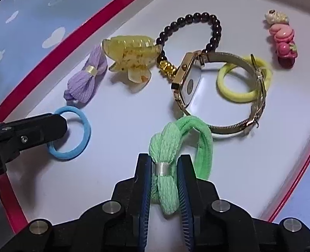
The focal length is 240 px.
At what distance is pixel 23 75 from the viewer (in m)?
0.253

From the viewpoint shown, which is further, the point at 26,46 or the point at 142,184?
the point at 26,46

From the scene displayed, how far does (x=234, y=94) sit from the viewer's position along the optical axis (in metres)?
0.148

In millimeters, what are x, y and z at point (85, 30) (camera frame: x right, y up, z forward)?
(-68, 90, 210)

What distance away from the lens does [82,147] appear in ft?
0.556

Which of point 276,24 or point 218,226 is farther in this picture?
point 276,24

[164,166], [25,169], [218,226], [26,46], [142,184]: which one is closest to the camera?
[218,226]

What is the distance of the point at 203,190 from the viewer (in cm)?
9.3

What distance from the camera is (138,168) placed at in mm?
110

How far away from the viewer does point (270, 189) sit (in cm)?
11.6

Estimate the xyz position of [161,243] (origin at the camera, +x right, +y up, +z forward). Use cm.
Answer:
(0.4, -6.7, 12.3)

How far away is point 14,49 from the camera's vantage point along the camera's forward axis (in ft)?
1.004

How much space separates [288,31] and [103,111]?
15.4cm

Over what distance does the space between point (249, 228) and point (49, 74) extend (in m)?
0.208

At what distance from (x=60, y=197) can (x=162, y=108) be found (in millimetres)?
98

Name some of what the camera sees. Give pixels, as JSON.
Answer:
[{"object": "green bow hair tie", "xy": [174, 150]}]

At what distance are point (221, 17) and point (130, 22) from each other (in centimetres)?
9.4

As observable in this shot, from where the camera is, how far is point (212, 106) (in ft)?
0.504
